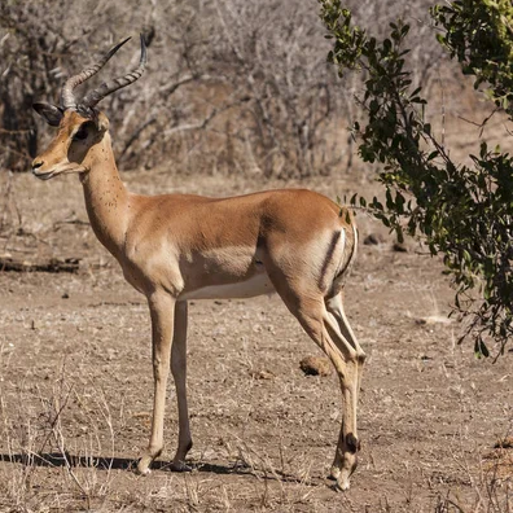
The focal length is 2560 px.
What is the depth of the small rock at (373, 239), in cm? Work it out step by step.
Edge pixels: (362, 240), (384, 240)
Real size ≈ 22.0 cm
Size in the image = 384 − 362 = 22 px
Distance from the camera = focal length × real size ÷ size in the image = 2560 × 22.0 ÷ 22 = 2560.0 cm
